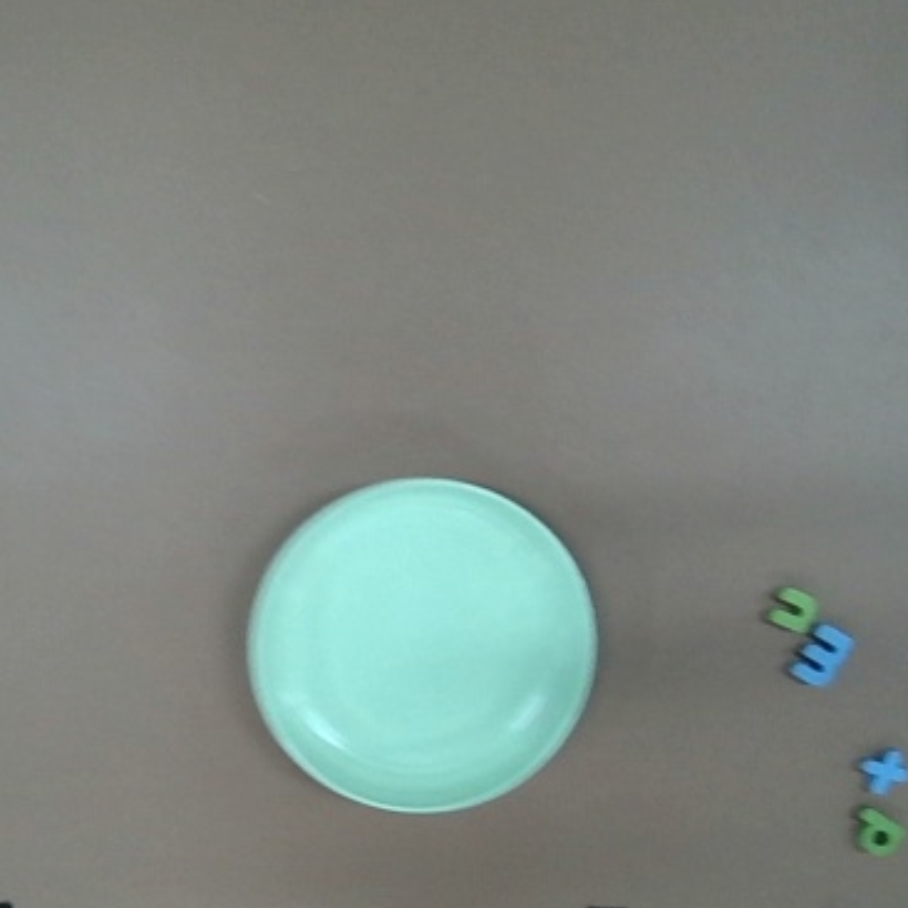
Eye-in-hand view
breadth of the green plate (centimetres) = 20
